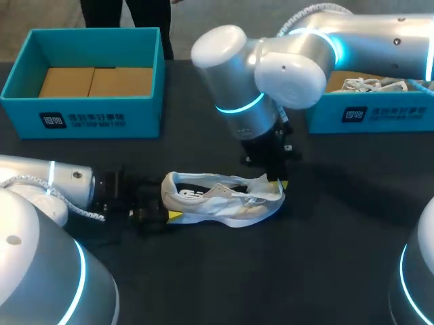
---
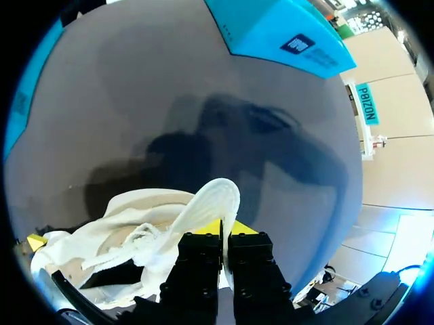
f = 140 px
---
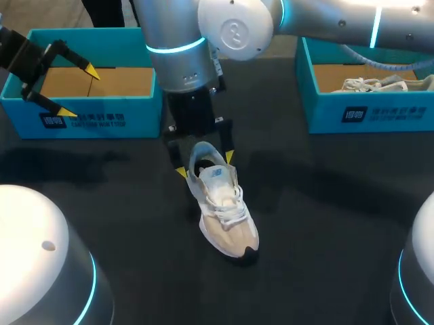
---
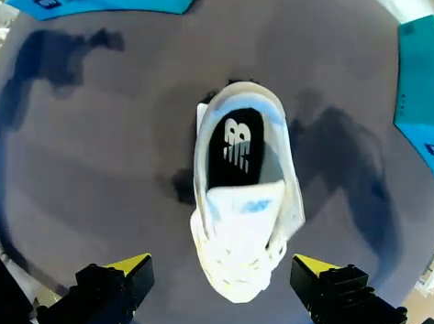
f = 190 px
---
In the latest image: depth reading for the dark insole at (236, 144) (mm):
210
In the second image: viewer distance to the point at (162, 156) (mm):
147
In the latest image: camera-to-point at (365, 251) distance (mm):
287
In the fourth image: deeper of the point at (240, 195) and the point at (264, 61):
point at (264, 61)
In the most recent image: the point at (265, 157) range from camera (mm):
203
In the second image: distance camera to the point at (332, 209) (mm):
305
